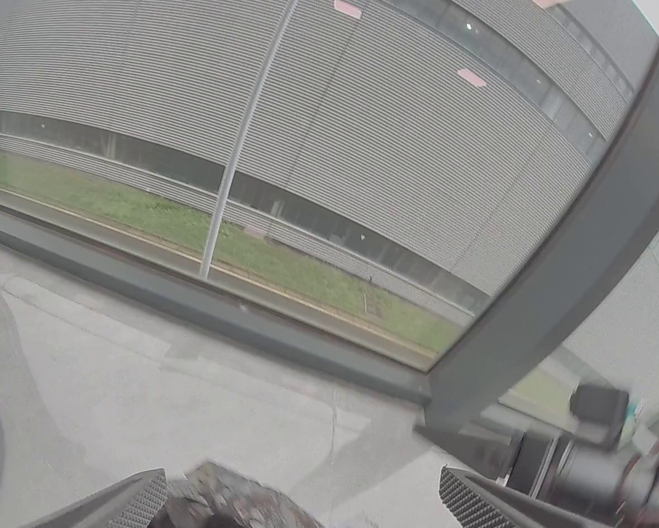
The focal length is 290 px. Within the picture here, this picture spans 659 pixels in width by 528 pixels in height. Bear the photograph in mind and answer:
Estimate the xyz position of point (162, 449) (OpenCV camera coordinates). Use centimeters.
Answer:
(-24.8, 26.7, 32.4)

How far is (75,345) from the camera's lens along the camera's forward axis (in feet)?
1.260

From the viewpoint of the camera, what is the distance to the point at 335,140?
492mm

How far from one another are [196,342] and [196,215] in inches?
10.01

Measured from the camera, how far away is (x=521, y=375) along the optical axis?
49.7 centimetres

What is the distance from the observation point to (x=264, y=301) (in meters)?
0.628

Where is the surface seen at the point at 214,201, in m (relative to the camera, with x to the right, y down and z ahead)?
(-0.217, -0.125, 0.533)

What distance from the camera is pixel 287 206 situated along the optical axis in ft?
1.775

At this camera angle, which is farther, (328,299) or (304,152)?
(328,299)

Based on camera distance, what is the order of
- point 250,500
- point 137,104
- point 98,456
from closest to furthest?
point 250,500 → point 98,456 → point 137,104

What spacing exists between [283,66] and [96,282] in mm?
558

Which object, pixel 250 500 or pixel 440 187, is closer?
pixel 250 500

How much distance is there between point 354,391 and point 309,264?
0.301 metres

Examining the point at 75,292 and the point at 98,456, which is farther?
the point at 75,292

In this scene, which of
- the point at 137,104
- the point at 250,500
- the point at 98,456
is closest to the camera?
the point at 250,500

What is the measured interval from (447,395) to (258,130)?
2.210 feet

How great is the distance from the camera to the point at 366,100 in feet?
1.511

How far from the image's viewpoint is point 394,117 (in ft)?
1.546

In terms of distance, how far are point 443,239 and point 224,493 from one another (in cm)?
54.6

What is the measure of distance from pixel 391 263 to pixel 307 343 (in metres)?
0.245

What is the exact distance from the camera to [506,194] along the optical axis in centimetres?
51.7

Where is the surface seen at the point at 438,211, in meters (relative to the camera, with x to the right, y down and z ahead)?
(0.204, -0.102, 0.539)

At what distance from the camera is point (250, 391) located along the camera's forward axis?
488 mm
